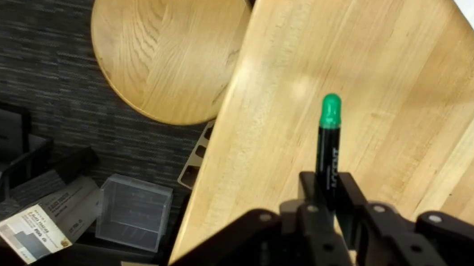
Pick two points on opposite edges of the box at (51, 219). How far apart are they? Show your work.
Physical size: about 20.7 cm
Edges: (40, 199), (67, 246)
Size in the image = sqrt((67 - 40)^2 + (246 - 199)^2) = 54 px
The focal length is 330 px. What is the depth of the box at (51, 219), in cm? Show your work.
Distance from the camera = focal length * physical size / size in the image = 330 * 20.7 / 54 = 126.5 cm
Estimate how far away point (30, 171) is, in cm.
135.9
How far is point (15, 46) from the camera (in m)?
1.32
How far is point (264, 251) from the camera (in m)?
0.12
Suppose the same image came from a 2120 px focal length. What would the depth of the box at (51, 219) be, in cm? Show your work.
Distance from the camera = focal length * physical size / size in the image = 2120 * 20.7 / 54 = 812.7 cm
